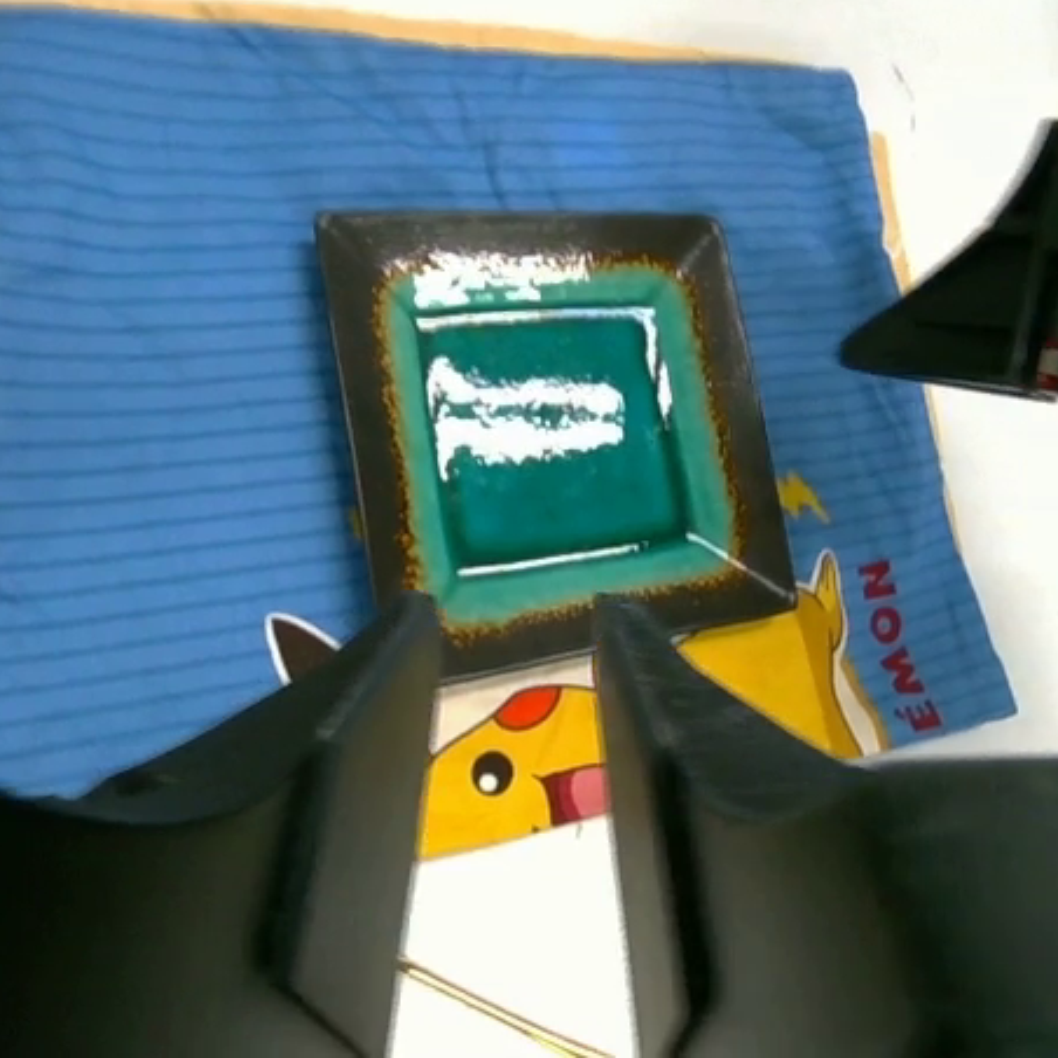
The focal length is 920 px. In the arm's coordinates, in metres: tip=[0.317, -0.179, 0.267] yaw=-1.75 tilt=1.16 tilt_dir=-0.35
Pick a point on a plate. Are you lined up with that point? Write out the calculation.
Plate: at (553, 401)
Spot straight below the gripper: (321, 685)
Error right in the image ~ 0.100 m
Error up in the image ~ 0.132 m
Image right, in the arm's axes = (cos(yaw), sin(yaw)) = (cos(-1.75), sin(-1.75)) = (-0.178, -0.984)
Image up, in the arm's axes = (-sin(yaw), cos(yaw)) = (0.984, -0.178)
Move = error right * image right + error up * image up = 0.100 * (-0.178, -0.984) + 0.132 * (0.984, -0.178) = (0.112, -0.122) m
Target = tip + move = (0.317, -0.179) + (0.112, -0.122) = (0.429, -0.301) m
Length of the move = sqrt(0.112**2 + (-0.122)**2) = 0.166 m
Lined up (within 0.02 m)? 0.166 >= 0.02, so no
